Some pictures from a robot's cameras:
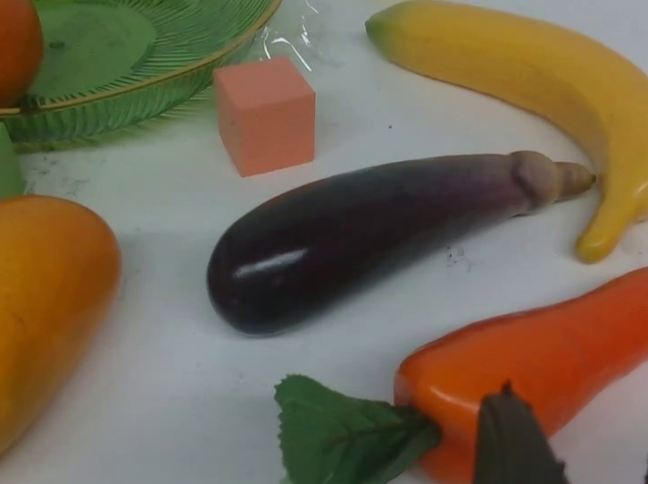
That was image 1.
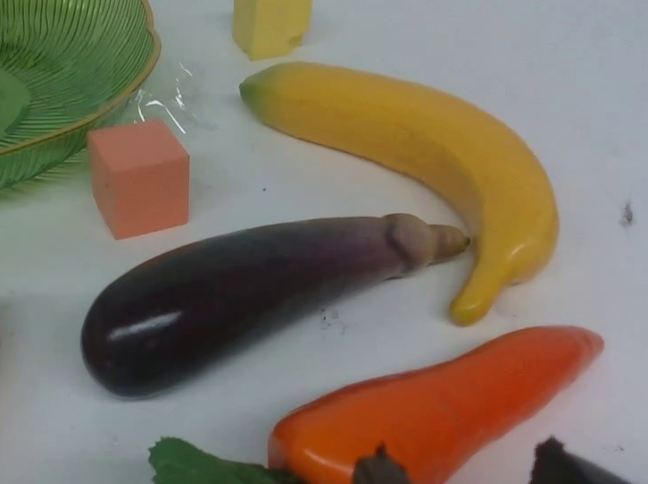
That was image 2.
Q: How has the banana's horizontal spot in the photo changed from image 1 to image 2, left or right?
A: left
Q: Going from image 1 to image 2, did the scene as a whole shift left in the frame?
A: yes
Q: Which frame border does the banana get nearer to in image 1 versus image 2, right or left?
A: right
